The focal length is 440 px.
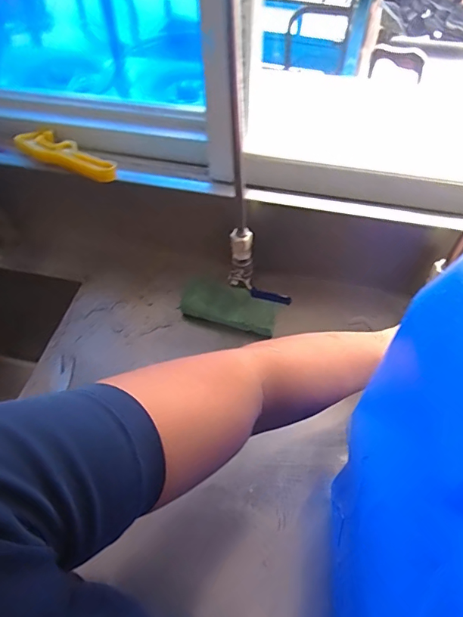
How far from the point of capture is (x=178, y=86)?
84.0 cm

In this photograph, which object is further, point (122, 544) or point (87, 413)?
point (122, 544)

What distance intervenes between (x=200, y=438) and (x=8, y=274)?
637 mm

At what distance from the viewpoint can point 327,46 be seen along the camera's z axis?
8.142ft

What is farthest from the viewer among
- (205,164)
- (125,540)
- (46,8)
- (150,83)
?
(46,8)

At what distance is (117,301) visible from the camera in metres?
0.706

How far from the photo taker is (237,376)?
33.1 cm

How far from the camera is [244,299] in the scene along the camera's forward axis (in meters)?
0.664

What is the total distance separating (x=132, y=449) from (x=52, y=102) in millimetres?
676

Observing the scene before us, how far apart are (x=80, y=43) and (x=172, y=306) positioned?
0.611 m

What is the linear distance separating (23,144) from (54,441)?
632mm

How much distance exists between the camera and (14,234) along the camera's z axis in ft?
2.519

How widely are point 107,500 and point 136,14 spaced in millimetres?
989

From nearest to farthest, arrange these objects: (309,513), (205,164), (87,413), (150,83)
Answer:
1. (87,413)
2. (309,513)
3. (205,164)
4. (150,83)

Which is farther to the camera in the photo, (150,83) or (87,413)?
(150,83)

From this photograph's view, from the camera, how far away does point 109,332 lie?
26.70 inches

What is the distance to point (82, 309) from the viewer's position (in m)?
0.699

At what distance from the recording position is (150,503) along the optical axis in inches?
10.49

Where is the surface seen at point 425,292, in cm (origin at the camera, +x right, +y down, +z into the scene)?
(12.0, -1.0, 27.4)

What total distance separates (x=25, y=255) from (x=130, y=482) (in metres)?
0.637

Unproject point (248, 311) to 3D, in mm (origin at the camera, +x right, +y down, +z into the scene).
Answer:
(25, 4, 662)

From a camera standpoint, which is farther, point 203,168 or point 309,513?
point 203,168

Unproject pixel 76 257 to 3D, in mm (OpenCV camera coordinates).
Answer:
(-270, -89, 773)
